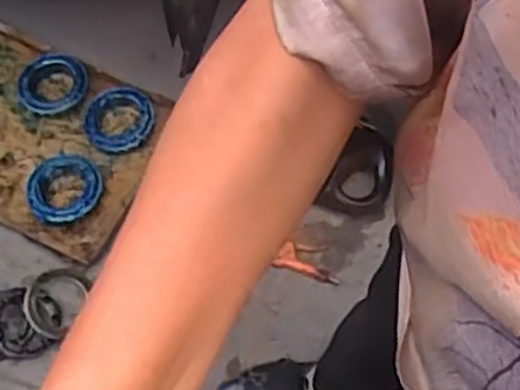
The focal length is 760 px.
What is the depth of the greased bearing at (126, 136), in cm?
153.1
